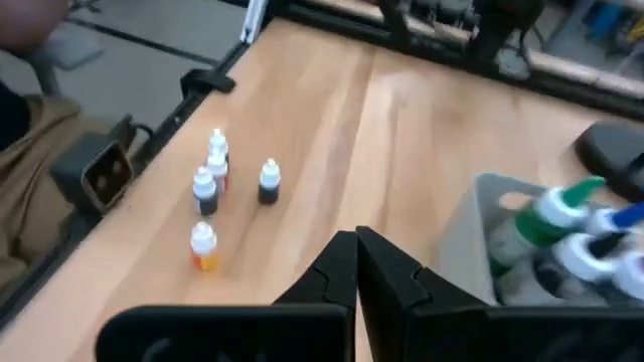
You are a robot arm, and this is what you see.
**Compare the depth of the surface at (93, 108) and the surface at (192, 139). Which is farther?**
the surface at (93, 108)

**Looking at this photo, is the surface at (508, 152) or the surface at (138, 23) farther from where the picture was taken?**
the surface at (138, 23)

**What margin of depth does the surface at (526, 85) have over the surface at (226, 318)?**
52.9 cm

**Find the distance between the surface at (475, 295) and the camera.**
19.6 cm

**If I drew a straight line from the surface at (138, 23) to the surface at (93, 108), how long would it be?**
91.9 cm

